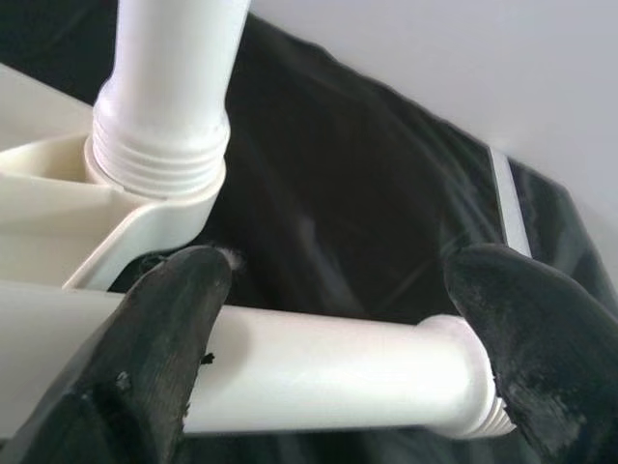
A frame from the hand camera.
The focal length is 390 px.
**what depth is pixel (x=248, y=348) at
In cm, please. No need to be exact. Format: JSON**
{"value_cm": 11}

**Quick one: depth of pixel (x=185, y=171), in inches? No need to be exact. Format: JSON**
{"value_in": 6}

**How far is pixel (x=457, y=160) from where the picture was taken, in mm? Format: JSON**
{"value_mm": 389}

